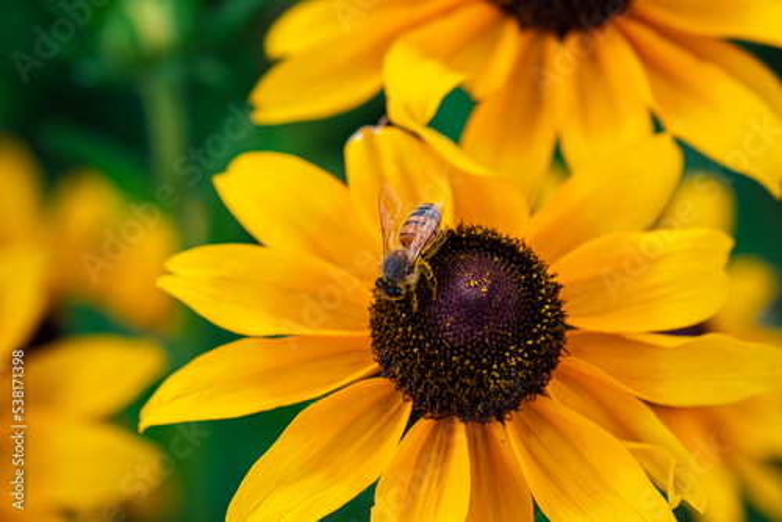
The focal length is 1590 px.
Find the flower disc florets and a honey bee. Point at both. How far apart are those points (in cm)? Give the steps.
Flower disc florets: pixel (473, 328), depth ≈ 17.0 cm
Honey bee: pixel (407, 246), depth ≈ 17.4 cm
Gap across the image ≈ 1.1 cm
Depth gap = 17.4 - 17.0 = 0.4 cm
Straight-line distance = √(gap across the image² + depth gap²) = √(1.1² + 0.4²) = 1.2 cm
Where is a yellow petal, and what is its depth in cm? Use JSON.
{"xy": [258, 377], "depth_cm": 17.8}
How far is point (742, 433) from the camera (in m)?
0.23
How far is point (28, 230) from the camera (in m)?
0.25
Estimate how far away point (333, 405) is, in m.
0.18
